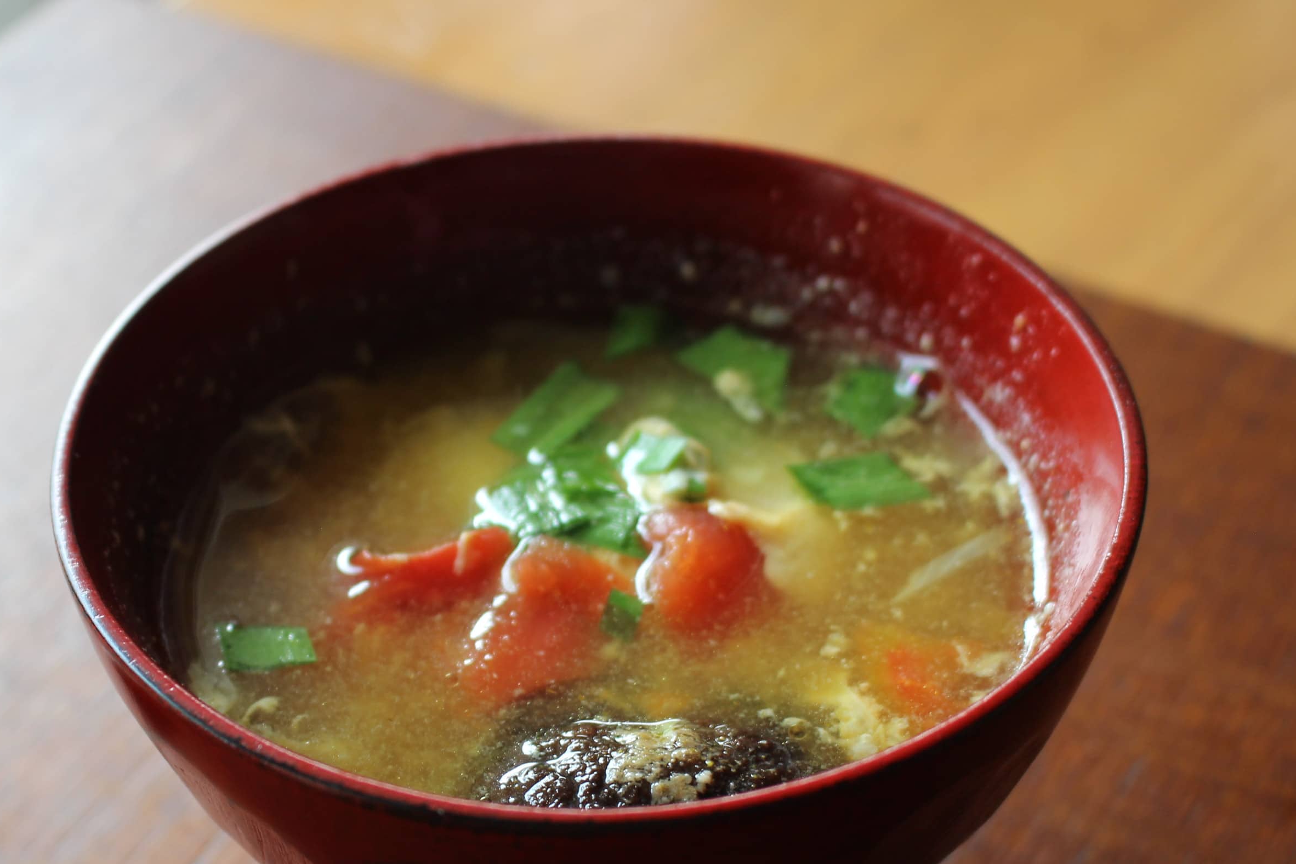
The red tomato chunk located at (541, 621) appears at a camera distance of 30.2 cm.
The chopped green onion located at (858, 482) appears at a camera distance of 32.4 cm.
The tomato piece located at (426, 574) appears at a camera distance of 30.9 cm.
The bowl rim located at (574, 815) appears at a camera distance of 24.6 cm.
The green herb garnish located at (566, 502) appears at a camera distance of 31.6 cm.
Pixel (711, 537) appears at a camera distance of 31.1 cm.
